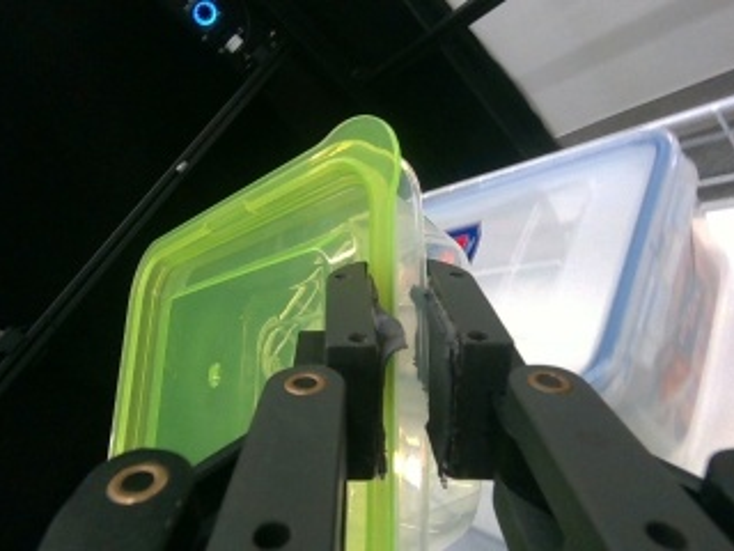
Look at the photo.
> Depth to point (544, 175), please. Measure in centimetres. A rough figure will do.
around 23 cm
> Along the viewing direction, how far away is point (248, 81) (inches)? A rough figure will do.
around 47 in
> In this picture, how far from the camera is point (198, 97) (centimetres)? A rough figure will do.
around 116 cm
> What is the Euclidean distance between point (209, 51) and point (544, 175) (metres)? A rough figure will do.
around 1.16 m
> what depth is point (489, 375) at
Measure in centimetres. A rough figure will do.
around 8 cm
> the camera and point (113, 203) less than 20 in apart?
no
